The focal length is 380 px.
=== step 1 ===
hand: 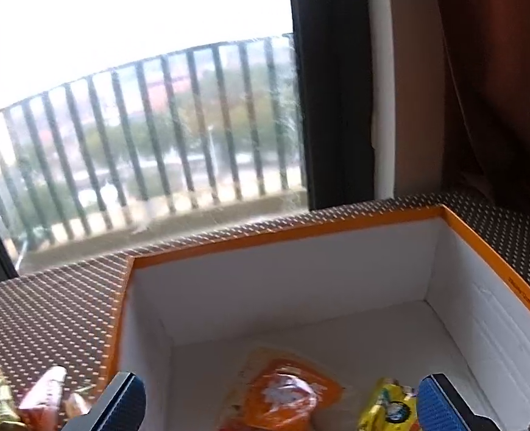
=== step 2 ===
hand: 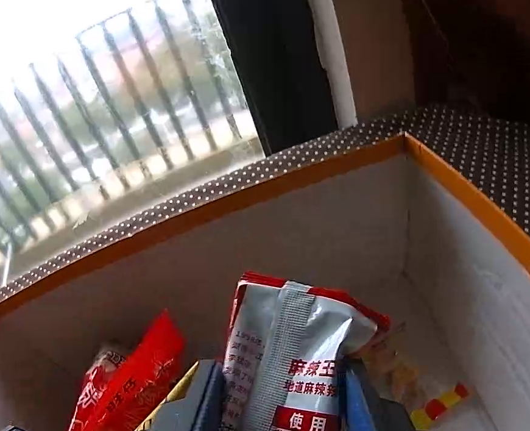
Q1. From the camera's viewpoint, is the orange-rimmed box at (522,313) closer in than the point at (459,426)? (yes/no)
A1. yes

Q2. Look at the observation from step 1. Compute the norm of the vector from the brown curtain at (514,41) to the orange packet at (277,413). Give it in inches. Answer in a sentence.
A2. Measured in 3D, the distance from the brown curtain at (514,41) to the orange packet at (277,413) is 21.4 inches.

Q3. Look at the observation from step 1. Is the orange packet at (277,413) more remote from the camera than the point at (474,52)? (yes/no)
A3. no

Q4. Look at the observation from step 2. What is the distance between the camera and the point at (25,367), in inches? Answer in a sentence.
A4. Seen from the camera, the point at (25,367) lies at a depth of 7.7 inches.

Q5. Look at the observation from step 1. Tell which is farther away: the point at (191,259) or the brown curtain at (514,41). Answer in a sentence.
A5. Of the point at (191,259) and the brown curtain at (514,41), the one farther from the camera is the brown curtain at (514,41).

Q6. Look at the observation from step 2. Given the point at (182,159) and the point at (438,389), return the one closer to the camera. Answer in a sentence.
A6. Weighing the point at (182,159) against the point at (438,389) for camera distance, the nearer is the point at (438,389).

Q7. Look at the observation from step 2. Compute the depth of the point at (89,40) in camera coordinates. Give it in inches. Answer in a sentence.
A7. Seen from the camera, the point at (89,40) lies at a depth of 19.1 inches.

